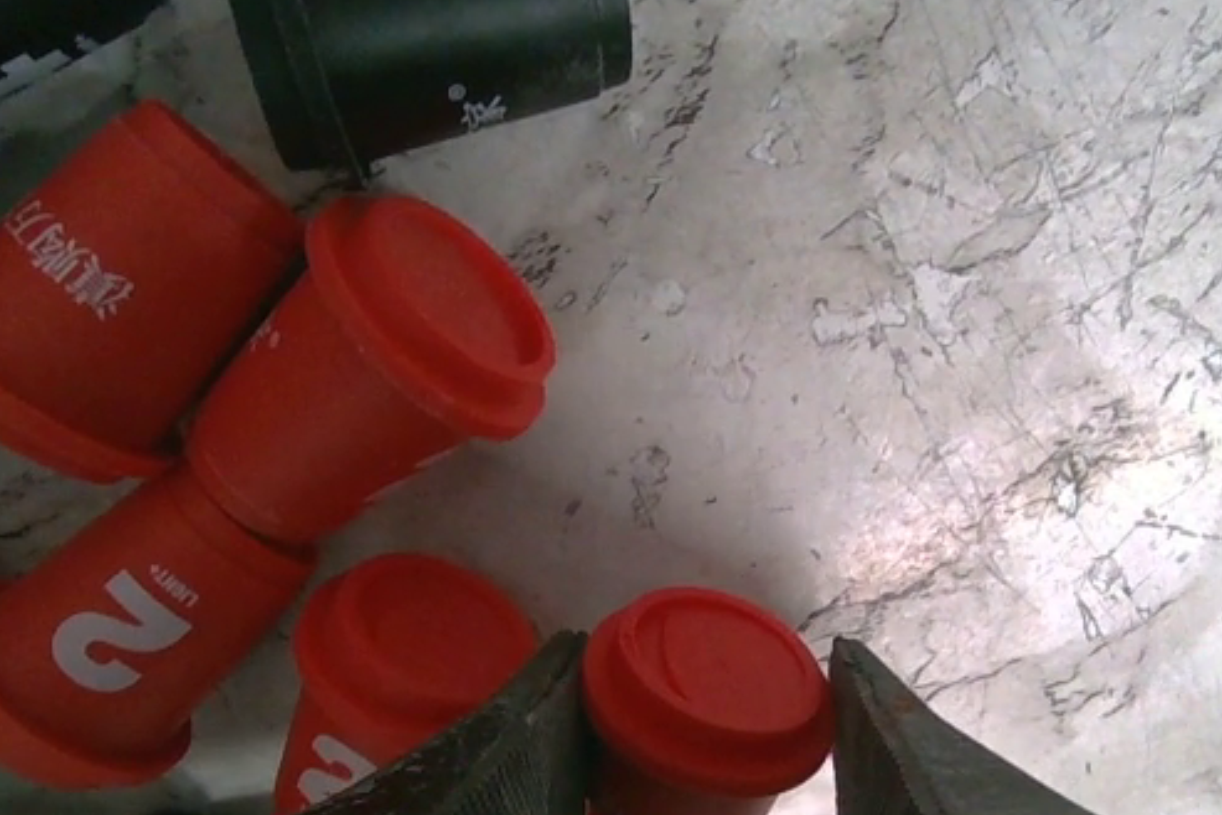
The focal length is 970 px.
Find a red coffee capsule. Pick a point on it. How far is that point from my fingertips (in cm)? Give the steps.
Where the fingertips would meet: pixel (684, 655), depth ≈ 15.0 cm
Red coffee capsule: pixel (690, 746), depth ≈ 12.3 cm
Ahead = object depth − fingertip depth = 12.3 − 15.0 = -2.7 cm
Right of the fingertips ≈ 0.2 cm
Down from the fingertips ≈ 0.8 cm
Distance = √(ahead² + right² + down²) = √((-2.7)² + 0.2² + 0.8²) = 2.8 cm
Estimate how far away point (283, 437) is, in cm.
12.0
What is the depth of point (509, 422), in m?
0.12
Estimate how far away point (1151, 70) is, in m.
0.14
